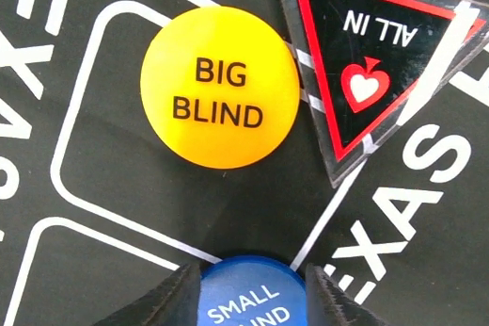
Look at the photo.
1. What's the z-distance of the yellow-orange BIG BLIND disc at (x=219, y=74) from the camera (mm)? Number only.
122
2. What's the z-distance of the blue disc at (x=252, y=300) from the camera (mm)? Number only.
156
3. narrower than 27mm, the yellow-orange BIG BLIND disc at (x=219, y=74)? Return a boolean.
False
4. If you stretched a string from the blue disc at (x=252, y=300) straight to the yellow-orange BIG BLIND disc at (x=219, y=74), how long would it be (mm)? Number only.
83
